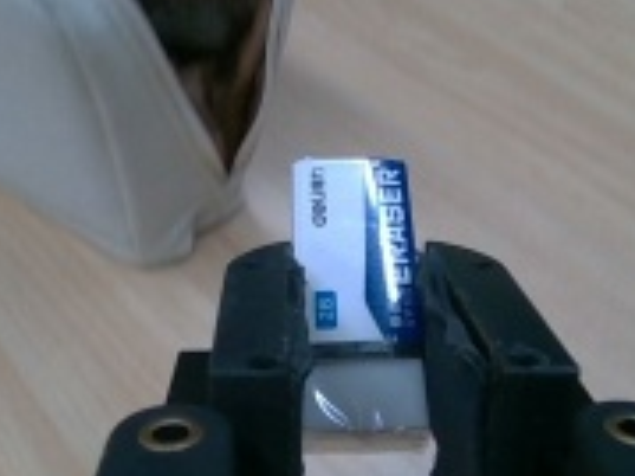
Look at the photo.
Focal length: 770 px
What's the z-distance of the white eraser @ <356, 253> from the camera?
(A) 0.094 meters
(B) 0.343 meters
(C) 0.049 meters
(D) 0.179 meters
(A)
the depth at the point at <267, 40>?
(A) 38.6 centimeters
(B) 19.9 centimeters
(B)
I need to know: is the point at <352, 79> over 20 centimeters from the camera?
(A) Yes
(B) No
(A)
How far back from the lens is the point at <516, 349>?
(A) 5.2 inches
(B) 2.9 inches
(B)
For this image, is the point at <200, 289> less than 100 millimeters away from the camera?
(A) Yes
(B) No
(B)
